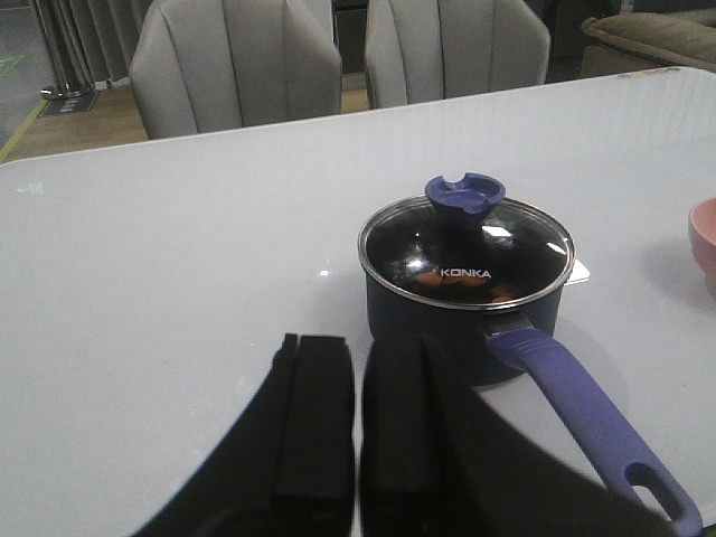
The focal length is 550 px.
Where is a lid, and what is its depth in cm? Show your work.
Pixel: (500, 257)
Edges: (361, 259), (572, 245)
Size in pixels = sqrt((572 - 361)^2 + (259 - 245)^2) = 211 px
True size: about 16.4 cm
Depth = focal length * true size / size in pixels = 550 * 16.4 / 211 = 42.7 cm
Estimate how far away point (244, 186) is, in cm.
75.1
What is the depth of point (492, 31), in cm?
137.8
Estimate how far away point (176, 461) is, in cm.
38.9
